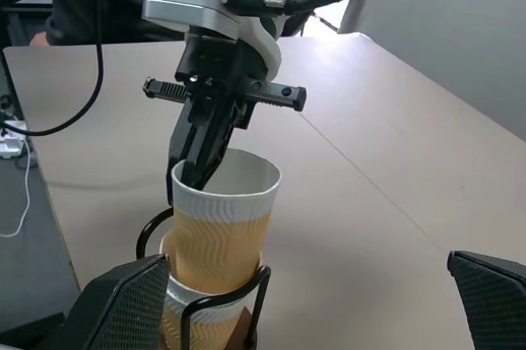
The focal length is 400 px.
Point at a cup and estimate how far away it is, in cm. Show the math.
Location: (220, 219)
Edges: (175, 221), (269, 220)
Size in the image = √((269 − 175)² + (221 − 220)²) = 94 px
Real size ≈ 5.7 cm
Depth = focal length × real size ÷ size in the image = 400 × 5.7 ÷ 94 = 24.3 cm
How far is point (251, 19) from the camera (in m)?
0.227
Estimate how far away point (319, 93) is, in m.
0.745
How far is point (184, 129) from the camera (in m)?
0.256
